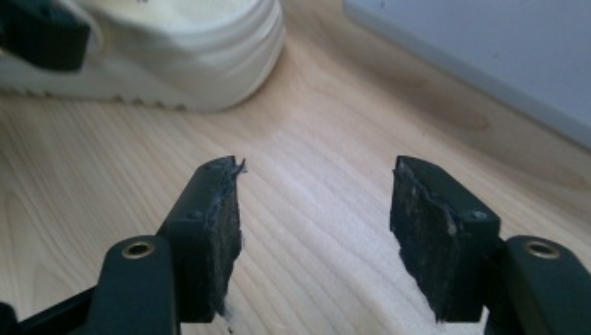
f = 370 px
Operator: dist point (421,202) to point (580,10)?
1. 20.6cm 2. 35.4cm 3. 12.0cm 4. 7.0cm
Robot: 1.
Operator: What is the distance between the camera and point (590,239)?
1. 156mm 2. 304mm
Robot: 1.
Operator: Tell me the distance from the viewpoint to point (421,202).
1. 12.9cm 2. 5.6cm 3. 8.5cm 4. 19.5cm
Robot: 3.
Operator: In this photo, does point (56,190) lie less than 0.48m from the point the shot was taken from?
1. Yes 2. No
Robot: 1.
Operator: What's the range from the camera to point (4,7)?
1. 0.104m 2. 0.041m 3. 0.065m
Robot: 1.
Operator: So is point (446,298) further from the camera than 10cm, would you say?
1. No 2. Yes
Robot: 1.
